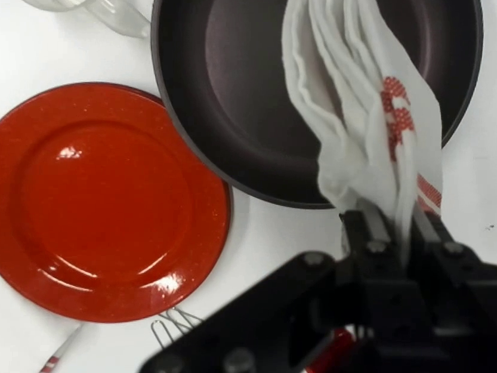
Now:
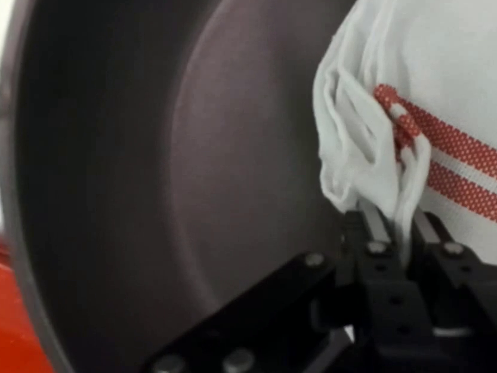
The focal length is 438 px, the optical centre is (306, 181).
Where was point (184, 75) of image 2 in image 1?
[198, 17]
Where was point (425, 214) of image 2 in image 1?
on the gripper
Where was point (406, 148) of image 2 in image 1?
moved
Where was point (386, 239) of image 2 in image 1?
on the gripper
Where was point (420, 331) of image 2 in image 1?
on the gripper
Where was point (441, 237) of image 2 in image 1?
on the gripper
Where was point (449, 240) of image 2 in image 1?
on the gripper
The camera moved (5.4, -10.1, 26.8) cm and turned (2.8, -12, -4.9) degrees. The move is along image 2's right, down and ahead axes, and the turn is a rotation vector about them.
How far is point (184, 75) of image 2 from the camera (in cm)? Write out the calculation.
Same point in image 1: (198, 17)
Lens distortion: small
With the camera's turn undone = (198, 17) rotated by (-2.8, 12, 4.9) degrees = (306, 40)
Parallax in x = 306 − 184 = 122 px
Pixels from centre = 306 − 306 = 0 px
Depth = (focal length × move right − pixels from centre × move ahead) / parallax = (438 × 5.4 − 0 × 26.8) / 122 = (2365.2 − 0) / 122 = 2365.2 / 122 = 19.4 cm
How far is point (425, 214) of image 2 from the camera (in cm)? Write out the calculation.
Same point in image 1: it moves with the camera, so can't triangulate
Depth by eye ≈ 15.7 cm
